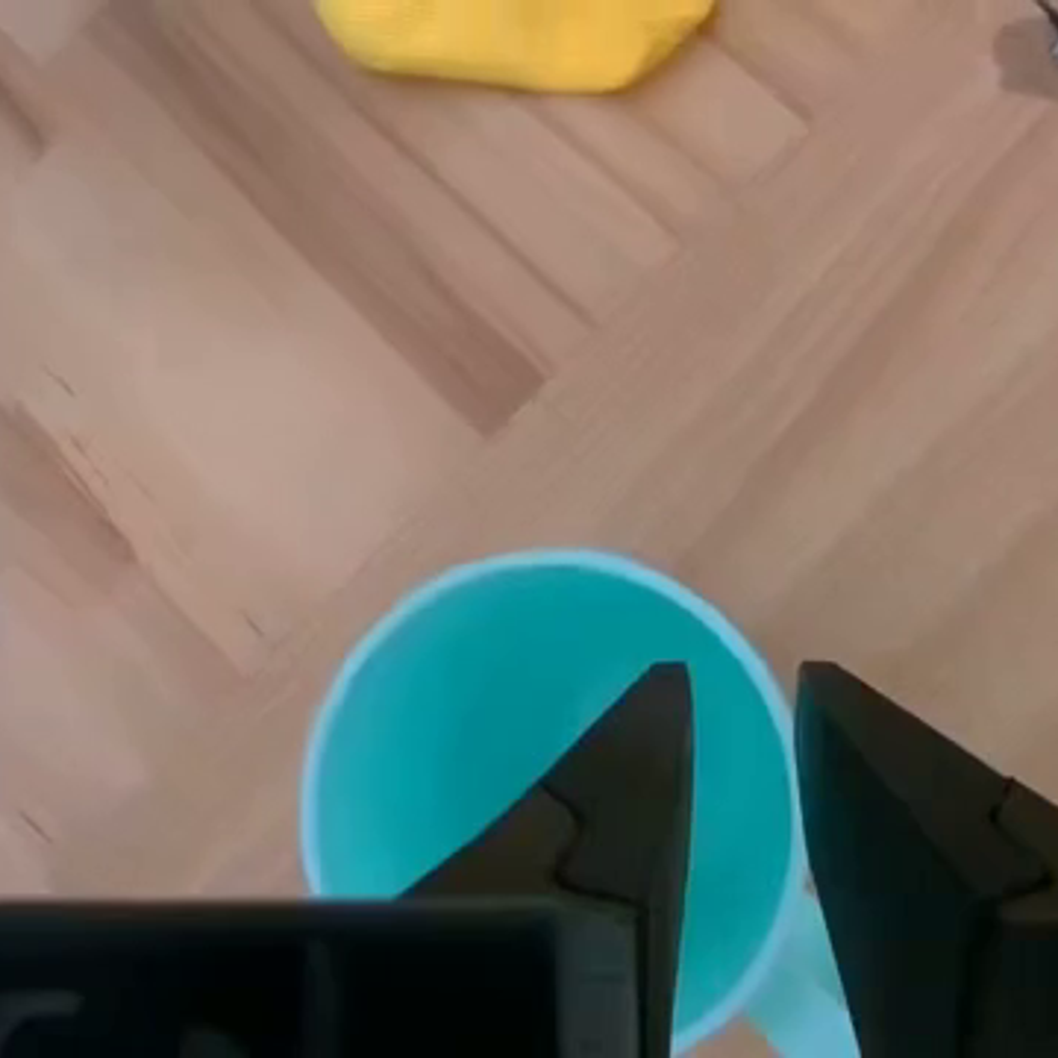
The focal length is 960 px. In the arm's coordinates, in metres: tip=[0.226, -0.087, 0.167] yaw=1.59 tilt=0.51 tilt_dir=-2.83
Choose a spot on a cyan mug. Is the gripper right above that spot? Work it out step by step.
Cyan mug: pixel (439, 747)
Spot straight below the gripper: (805, 676)
Gap right in the image ≈ -0.072 m
Gap up in the image ≈ -0.014 m
Image right, in the arm's axes = (cos(yaw), sin(yaw)) = (cos(1.59), sin(1.59)) = (-0.019, 1.000)
Image up, in the arm's axes = (-sin(yaw), cos(yaw)) = (-1.000, -0.019)
Move = gap right · image right + gap up · image up = -0.072 · (-0.019, 1.000) + (-0.014) · (-1.000, -0.019) = (0.015, -0.072) m
New position = tip + move = (0.226, -0.087) + (0.015, -0.072) = (0.241, -0.159) m
Distance to move = √(0.015² + (-0.072)²) = 0.074 m
Lined up (within 0.02 m)? 0.074 ≥ 0.02, so no
